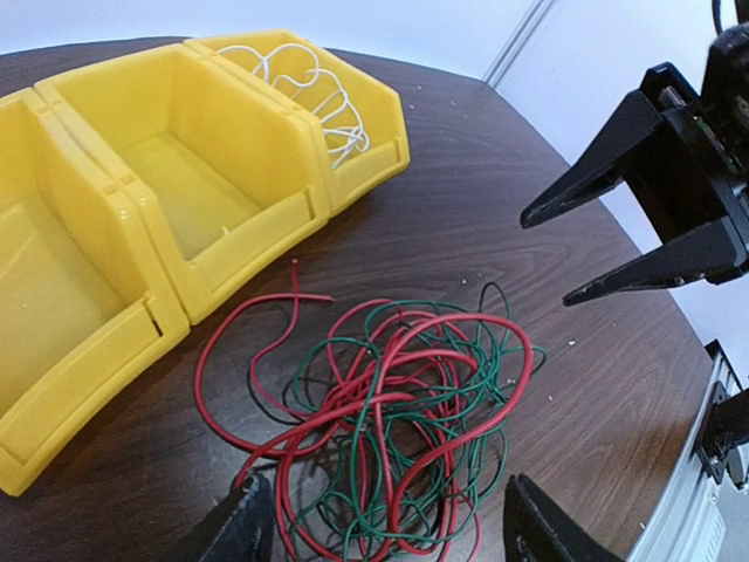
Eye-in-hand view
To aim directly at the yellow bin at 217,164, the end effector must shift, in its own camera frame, up.
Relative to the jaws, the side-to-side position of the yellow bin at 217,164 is 13.0 cm left.
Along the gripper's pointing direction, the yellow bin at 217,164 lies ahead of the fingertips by 22.1 cm.
